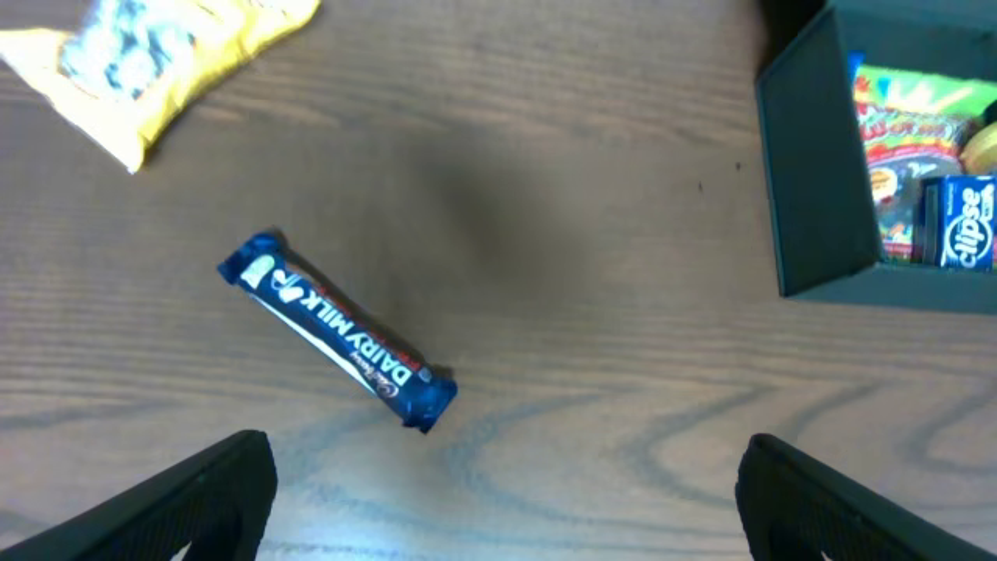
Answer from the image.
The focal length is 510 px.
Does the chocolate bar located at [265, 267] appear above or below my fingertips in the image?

The chocolate bar located at [265, 267] appears above the fingertips in the image.

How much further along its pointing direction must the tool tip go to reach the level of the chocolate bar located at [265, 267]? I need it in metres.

0.182 metres or so.

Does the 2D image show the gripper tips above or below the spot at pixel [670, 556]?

In the 2D image, the gripper tips are above the spot at pixel [670, 556].

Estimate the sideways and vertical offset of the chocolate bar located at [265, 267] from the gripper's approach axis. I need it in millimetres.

The gripper should go 130 millimetres left and 43 millimetres down.

